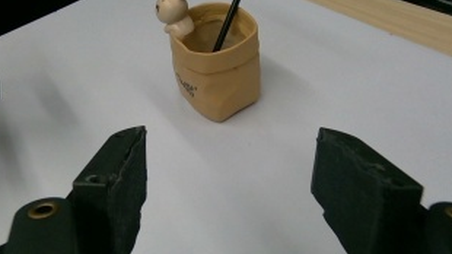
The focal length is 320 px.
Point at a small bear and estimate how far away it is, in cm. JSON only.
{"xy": [172, 6], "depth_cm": 24.7}
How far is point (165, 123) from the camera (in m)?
0.30
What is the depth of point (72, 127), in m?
0.32
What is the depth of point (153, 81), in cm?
34.2
